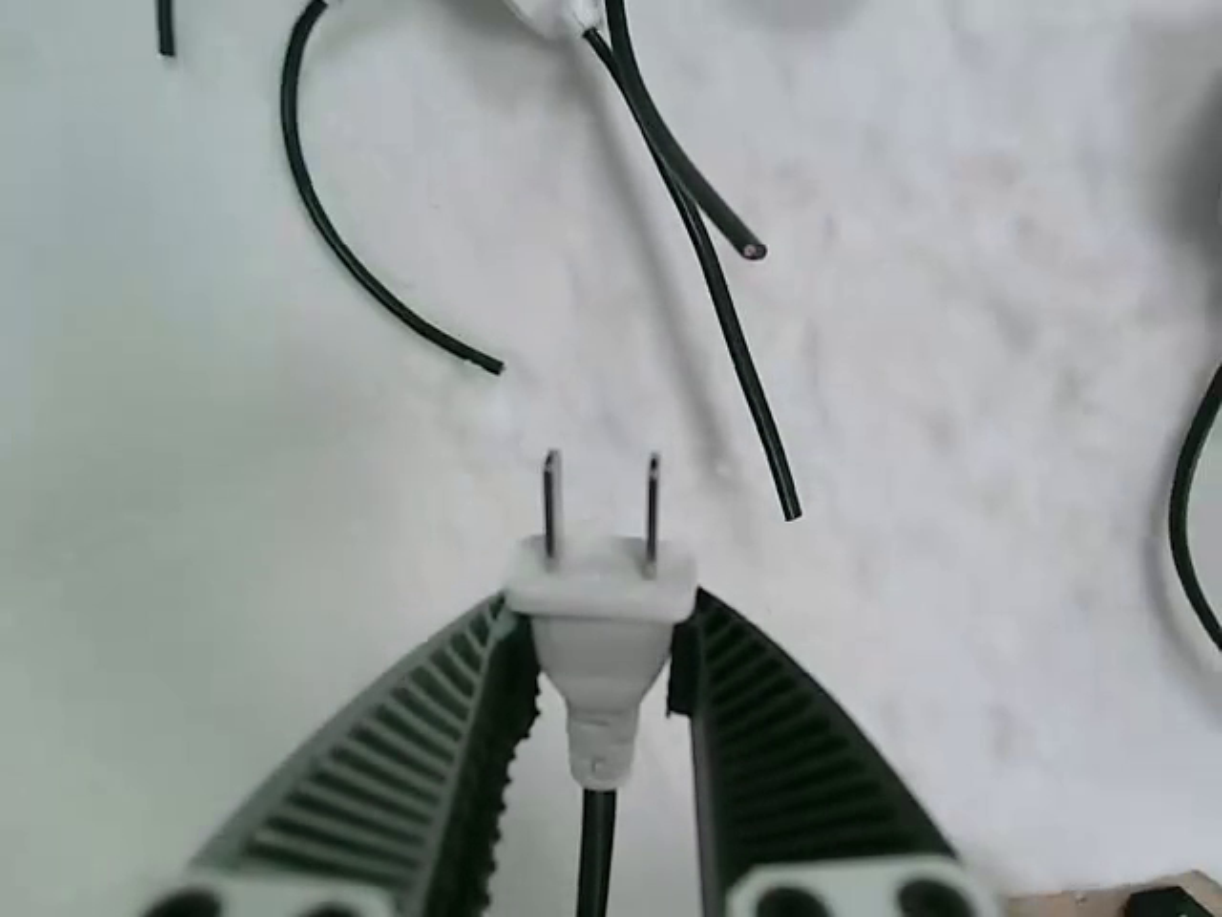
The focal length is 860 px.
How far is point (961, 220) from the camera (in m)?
0.22
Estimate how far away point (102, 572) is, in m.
0.28
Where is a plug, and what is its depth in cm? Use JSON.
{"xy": [596, 579], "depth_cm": 12.0}
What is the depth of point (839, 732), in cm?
9.6
